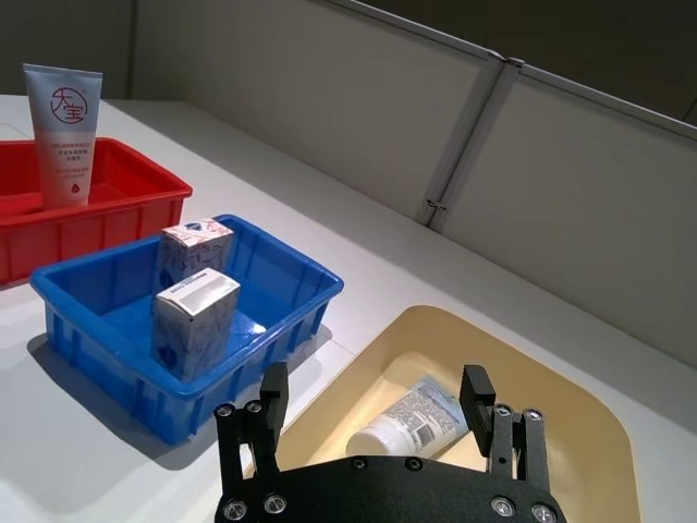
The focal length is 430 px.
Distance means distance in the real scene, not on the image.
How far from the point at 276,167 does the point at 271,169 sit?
0.064 ft

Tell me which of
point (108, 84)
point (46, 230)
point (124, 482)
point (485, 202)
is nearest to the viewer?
point (124, 482)

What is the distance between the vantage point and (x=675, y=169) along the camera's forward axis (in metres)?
0.675

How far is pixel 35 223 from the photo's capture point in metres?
0.416

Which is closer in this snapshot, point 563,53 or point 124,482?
point 124,482

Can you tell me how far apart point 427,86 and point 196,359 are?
0.670m

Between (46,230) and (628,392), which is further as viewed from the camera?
(628,392)

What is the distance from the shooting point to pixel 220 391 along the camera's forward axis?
0.358m

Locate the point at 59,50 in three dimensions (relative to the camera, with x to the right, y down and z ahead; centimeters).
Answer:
(-72.9, -53.7, 106.2)

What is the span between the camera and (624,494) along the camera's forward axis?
0.346 metres

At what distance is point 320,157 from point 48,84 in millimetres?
590

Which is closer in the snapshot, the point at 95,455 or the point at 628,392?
the point at 95,455

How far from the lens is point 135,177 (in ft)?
1.956

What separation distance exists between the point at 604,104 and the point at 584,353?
15.91 inches

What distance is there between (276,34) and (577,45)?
67.4 centimetres

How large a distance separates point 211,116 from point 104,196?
502 mm

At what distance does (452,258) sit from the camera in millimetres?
795

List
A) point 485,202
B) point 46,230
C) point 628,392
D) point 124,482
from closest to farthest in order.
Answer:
point 124,482 → point 46,230 → point 628,392 → point 485,202

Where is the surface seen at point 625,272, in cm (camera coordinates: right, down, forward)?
(50.0, 1.5, 77.0)

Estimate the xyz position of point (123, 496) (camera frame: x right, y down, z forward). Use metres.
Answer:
(-0.163, 0.167, 0.305)

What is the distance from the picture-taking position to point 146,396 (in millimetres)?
324

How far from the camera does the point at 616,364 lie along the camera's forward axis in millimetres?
681

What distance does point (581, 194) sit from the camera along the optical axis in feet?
2.474
